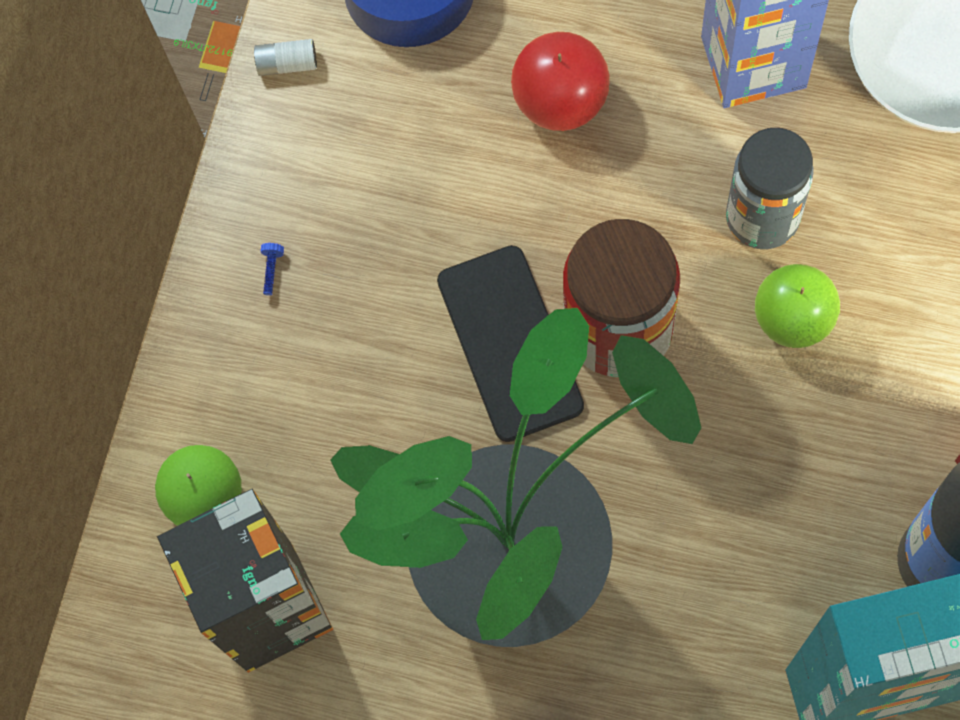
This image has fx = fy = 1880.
distance from camera to the battery at (285, 57) (meters):
1.6
the box at (244, 582) depth (from camera) (meters):
1.3
depth margin the phone at (496, 332) over point (523, 573) (meters):
0.3
the jar at (622, 288) camera range (meters):
1.4
sensor-to-point (570, 524) distance (meters):
1.3
